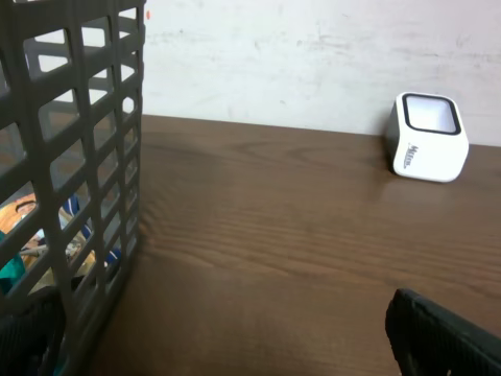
Estimate how far the basket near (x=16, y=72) sits to the left or right of the gripper tips. Measure in cm.
Answer: 6.4 cm left
If the hand keeps moving straight where it points, how far until the fingertips are level with the basket in cm?
Answer: around 4.0 cm
